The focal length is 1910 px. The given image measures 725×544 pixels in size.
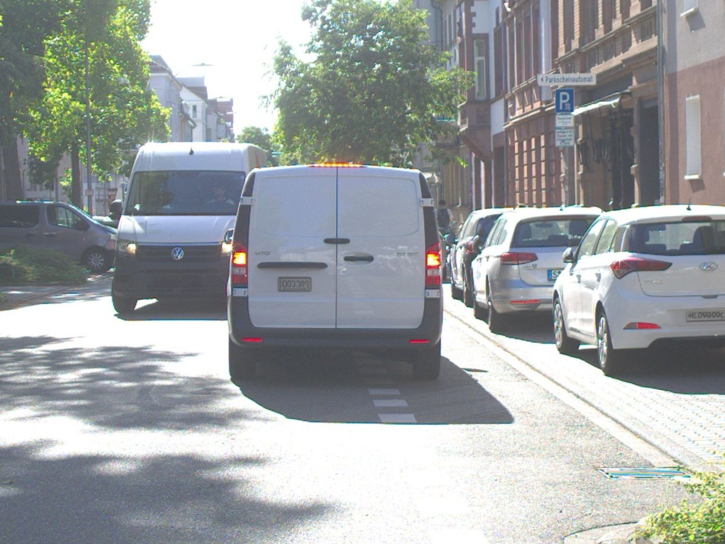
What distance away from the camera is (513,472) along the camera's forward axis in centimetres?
1133

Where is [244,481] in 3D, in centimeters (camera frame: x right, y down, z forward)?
(-68, 120, 1094)

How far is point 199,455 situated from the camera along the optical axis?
11.9 meters

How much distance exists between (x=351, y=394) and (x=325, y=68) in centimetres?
3889

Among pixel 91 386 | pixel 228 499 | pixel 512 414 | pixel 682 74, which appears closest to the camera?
pixel 228 499

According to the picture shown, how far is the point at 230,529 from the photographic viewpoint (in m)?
9.36

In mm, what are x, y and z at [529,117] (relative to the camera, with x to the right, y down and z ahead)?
(5026, -4603, 57557)

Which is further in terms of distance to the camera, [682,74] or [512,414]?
[682,74]

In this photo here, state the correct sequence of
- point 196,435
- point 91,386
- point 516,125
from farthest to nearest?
point 516,125 → point 91,386 → point 196,435

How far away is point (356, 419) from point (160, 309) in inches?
601

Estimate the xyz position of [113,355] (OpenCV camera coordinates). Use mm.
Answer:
(-2586, 869, 19820)

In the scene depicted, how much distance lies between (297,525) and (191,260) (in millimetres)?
18127

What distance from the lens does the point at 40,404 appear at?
49.6ft

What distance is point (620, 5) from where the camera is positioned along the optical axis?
4250cm

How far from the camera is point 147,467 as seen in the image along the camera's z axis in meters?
11.5

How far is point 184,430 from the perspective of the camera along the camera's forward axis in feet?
43.7

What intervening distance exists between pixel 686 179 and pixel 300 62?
22767 millimetres

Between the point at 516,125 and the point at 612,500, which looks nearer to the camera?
the point at 612,500

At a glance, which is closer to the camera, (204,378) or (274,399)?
(274,399)

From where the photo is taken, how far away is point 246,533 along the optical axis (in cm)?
922

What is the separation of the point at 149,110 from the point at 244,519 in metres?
62.1

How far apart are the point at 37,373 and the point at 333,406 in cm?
419

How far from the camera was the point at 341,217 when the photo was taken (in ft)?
52.9
